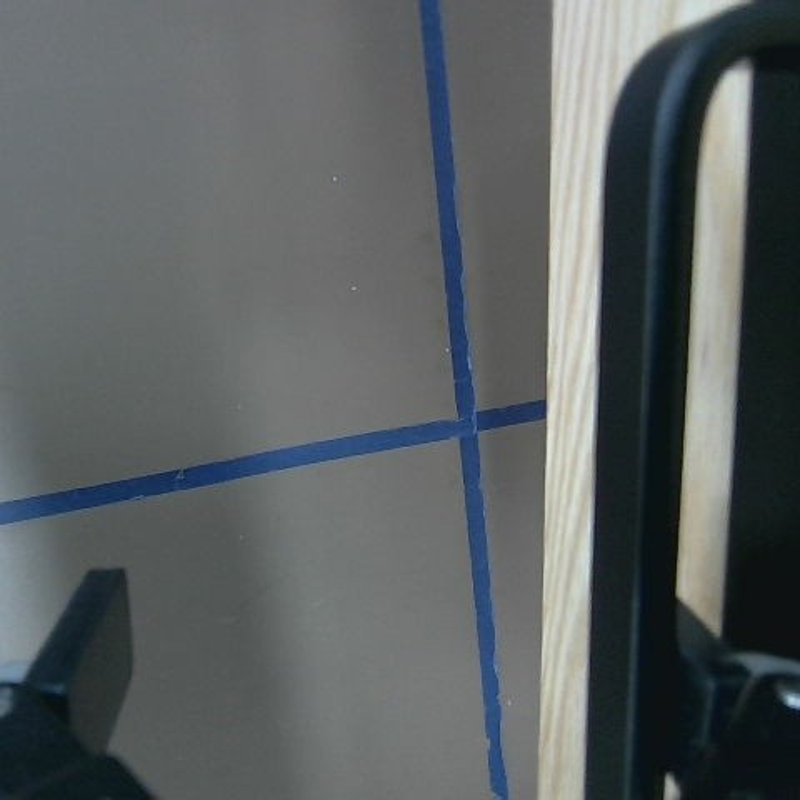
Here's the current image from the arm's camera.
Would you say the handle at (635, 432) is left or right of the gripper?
Right
